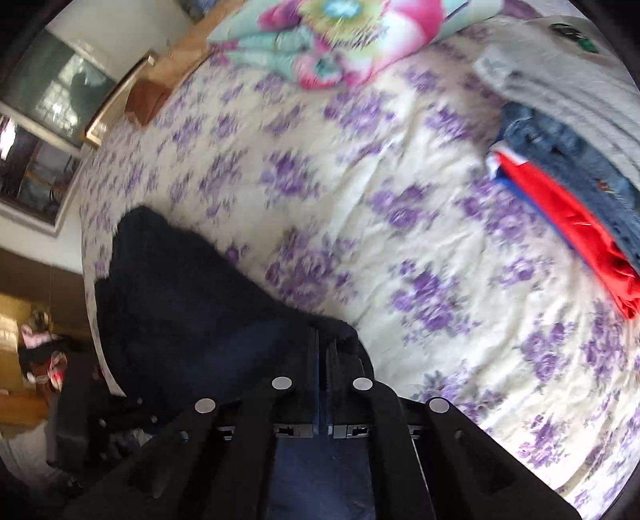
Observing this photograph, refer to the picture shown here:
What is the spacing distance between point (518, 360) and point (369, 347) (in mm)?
109

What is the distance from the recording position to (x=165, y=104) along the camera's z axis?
36.9cm

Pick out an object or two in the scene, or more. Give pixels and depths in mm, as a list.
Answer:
- floral bedspread [400,168]: 177 mm

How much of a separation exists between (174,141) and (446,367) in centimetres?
45.8

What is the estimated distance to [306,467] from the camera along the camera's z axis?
136mm

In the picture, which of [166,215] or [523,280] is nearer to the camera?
[523,280]

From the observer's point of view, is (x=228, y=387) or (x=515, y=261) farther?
(x=228, y=387)

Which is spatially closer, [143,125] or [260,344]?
[260,344]

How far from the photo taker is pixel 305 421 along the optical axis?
7.0 cm

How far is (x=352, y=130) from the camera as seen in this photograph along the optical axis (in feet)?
0.645

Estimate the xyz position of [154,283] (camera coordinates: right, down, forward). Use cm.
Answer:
(-16.1, 1.1, 19.8)

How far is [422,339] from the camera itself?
14.8cm

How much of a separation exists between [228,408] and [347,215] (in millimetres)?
153

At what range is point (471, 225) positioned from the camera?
0.494ft

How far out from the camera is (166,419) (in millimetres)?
185

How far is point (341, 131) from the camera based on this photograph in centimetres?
20.0

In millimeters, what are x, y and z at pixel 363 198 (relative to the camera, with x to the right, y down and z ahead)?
(33, -57, 182)

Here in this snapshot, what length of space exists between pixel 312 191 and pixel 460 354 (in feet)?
0.548
